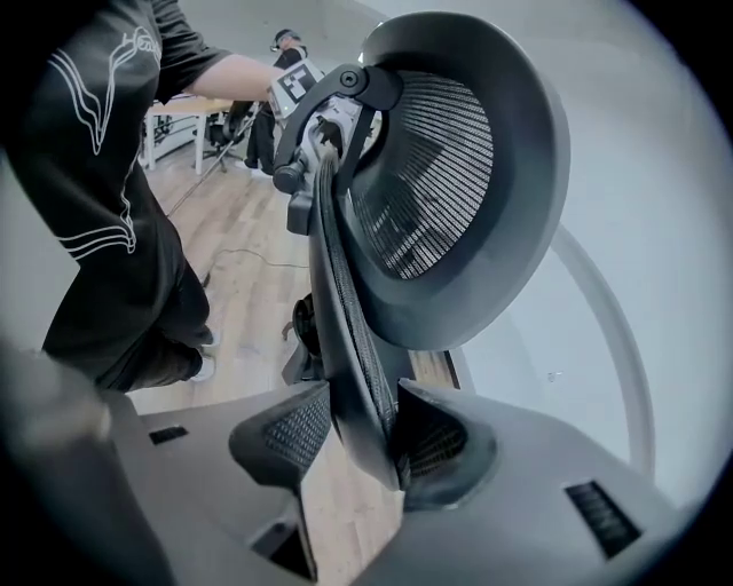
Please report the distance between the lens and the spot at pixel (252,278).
102.2 cm
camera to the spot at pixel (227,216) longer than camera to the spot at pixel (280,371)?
yes
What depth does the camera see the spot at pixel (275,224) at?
136.9 cm
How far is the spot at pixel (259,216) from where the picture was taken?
132.3 cm
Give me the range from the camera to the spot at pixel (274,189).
163.3 cm
